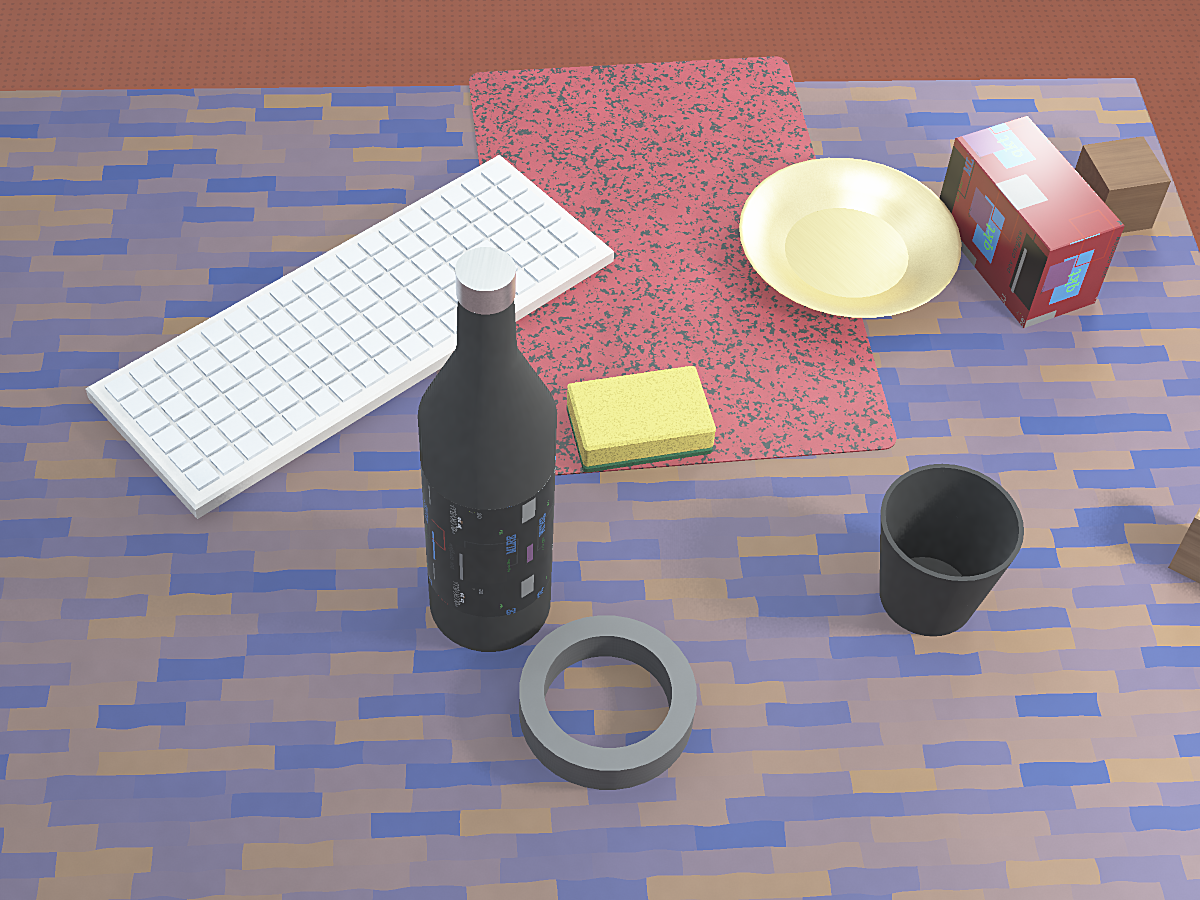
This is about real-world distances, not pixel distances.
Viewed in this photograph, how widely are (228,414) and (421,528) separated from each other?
0.152 metres

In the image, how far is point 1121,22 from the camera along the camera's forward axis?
8.836 ft

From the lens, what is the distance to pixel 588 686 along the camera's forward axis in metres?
1.088

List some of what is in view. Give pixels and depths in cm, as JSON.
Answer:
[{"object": "bottle", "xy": [488, 470], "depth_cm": 95.2}]

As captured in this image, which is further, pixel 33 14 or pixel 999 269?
pixel 33 14

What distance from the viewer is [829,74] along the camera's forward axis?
2594 millimetres

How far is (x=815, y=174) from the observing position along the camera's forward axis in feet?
4.405

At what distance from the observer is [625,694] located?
1.085m

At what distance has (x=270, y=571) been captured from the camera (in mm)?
1129

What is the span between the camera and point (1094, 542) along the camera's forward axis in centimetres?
116.9

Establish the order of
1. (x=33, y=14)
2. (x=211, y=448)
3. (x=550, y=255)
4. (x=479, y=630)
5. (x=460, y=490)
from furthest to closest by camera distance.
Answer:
(x=33, y=14), (x=550, y=255), (x=211, y=448), (x=479, y=630), (x=460, y=490)

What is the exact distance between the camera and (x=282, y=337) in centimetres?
122.3

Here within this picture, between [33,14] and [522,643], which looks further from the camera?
[33,14]

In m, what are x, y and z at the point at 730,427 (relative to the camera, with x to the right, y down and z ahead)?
(0.088, -0.015, 1.213)

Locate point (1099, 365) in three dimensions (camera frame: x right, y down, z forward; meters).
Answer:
(0.352, -0.060, 1.263)

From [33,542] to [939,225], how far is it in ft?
2.206

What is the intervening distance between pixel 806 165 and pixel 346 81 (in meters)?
1.342

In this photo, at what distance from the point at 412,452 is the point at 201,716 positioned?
231 millimetres
